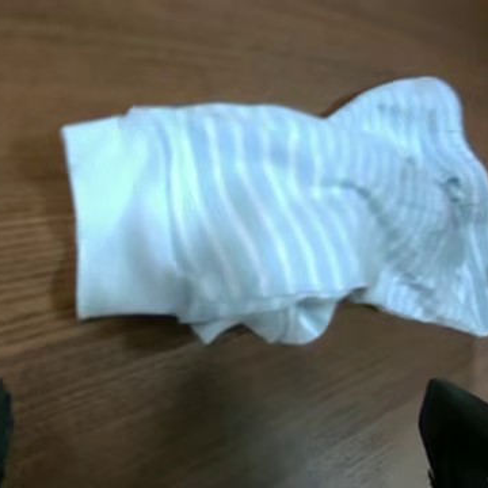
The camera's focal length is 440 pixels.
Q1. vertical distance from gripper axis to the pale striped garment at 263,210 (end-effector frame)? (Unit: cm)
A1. up by 1.4 cm

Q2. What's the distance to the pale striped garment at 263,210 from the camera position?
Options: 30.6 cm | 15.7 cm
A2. 15.7 cm

